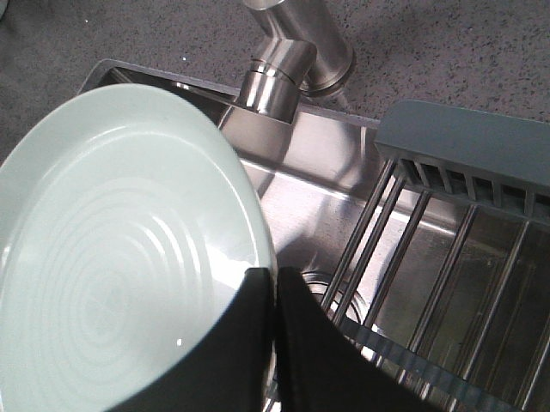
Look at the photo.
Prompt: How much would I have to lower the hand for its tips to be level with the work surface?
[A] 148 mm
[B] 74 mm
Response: A

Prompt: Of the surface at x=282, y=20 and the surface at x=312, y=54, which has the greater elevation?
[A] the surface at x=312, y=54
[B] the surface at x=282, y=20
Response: B

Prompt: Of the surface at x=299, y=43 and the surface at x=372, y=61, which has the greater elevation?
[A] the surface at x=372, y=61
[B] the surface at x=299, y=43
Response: B

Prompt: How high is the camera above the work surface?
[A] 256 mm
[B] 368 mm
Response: A

